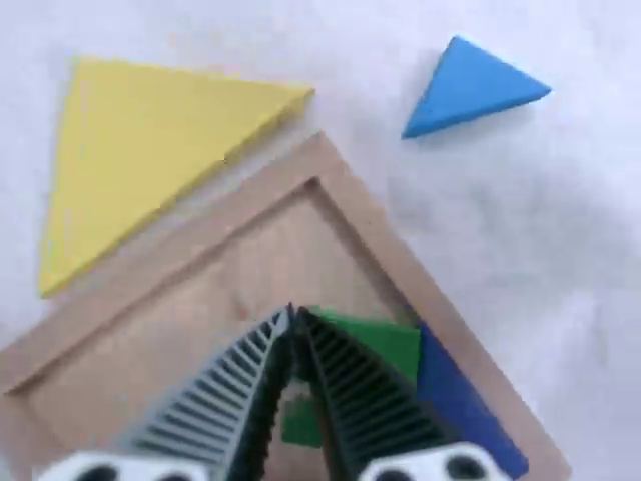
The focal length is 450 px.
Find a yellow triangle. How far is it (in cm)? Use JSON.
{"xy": [141, 150], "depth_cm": 12.7}
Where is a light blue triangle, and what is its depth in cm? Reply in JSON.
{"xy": [471, 89], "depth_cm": 13.5}
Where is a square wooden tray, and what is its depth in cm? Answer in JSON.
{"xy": [373, 233], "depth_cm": 13.0}
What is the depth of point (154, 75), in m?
0.128
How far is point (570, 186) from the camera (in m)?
0.144
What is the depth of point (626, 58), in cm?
14.9
